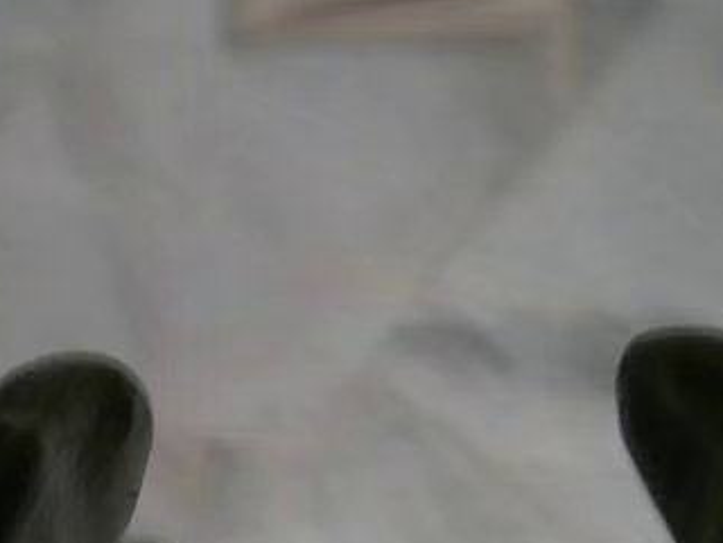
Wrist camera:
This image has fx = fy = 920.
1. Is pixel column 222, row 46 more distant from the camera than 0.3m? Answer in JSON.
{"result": true}
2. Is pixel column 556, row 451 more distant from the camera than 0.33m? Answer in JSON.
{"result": true}
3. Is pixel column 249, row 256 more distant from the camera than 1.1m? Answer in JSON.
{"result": false}
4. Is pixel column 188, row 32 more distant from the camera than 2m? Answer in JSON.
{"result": false}
